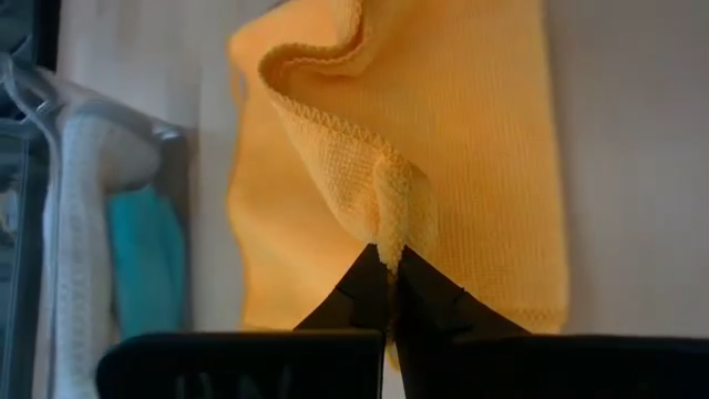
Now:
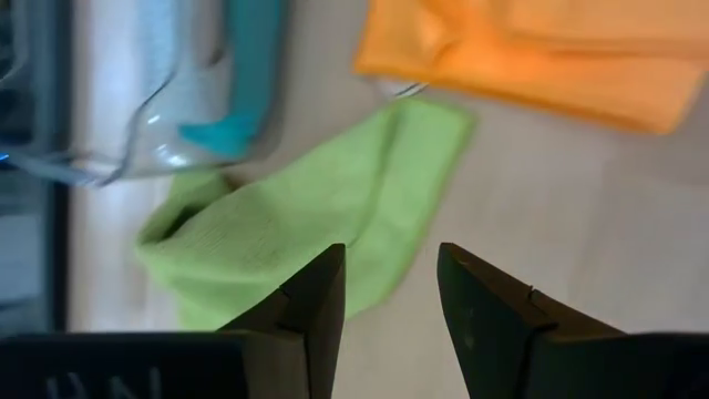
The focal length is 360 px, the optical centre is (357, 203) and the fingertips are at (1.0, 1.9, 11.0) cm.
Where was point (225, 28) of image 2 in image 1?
[112, 308]
